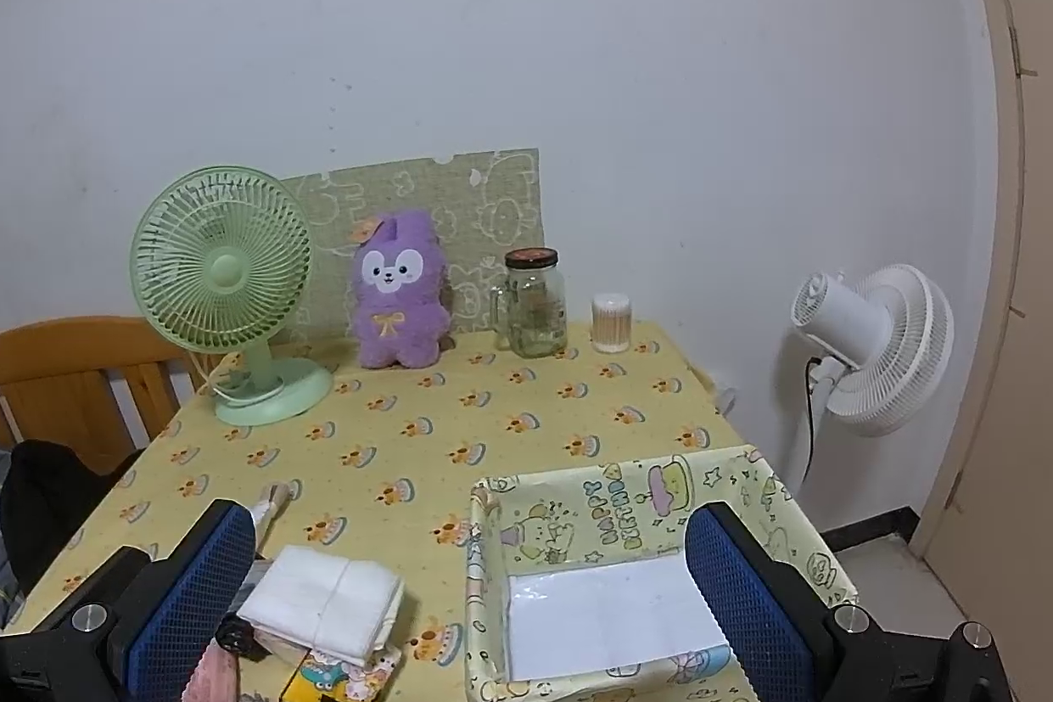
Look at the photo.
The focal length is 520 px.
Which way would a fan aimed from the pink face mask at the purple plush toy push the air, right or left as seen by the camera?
right
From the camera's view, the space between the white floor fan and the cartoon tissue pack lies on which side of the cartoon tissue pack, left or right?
right
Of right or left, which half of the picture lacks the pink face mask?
right
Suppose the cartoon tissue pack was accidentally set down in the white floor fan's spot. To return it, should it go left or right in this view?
left
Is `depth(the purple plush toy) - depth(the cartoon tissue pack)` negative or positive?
positive
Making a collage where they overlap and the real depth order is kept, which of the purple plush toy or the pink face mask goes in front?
the pink face mask
